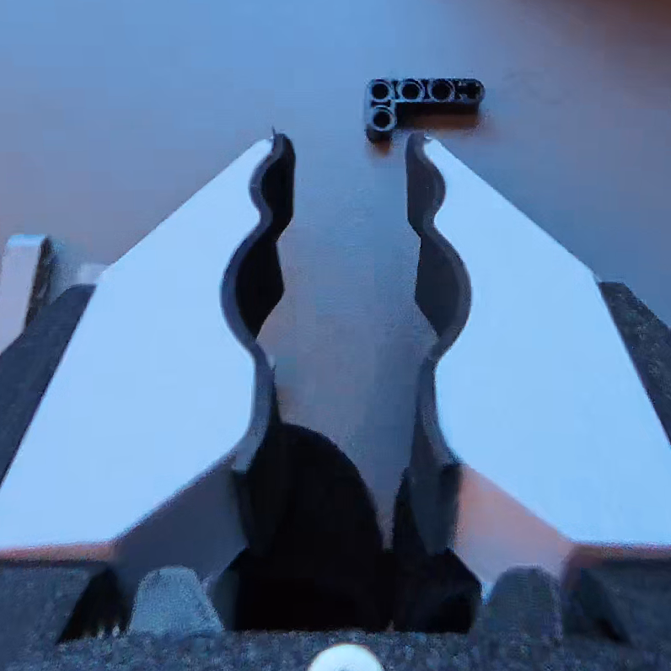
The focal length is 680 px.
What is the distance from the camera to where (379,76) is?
175 millimetres

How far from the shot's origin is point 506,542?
0.237ft

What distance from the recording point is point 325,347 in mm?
165

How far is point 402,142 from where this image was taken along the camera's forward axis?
17.3 centimetres

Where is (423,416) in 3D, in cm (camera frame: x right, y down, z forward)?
(1.0, 0.8, 8.0)

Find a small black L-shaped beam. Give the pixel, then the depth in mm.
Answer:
[419, 102], 166 mm

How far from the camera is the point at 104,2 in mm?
174

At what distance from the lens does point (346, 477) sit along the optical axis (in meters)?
0.160

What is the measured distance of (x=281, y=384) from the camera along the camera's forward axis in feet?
0.537

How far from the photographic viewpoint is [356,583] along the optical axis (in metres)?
0.154

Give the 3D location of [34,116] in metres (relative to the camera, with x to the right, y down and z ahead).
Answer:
(-0.076, -0.057, 0.169)
